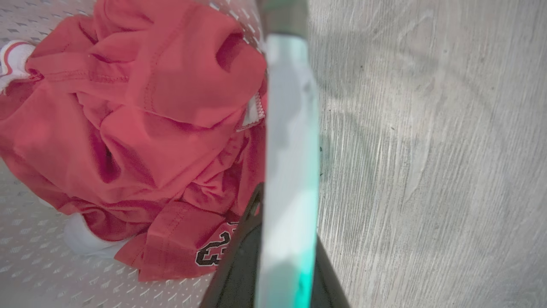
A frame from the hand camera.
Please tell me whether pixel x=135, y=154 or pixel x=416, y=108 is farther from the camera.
Pixel x=416, y=108

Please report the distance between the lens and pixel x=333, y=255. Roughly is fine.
240 millimetres

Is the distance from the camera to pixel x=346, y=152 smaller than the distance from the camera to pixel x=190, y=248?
No

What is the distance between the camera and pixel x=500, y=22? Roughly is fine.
171 millimetres

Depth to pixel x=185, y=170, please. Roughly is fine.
171 millimetres

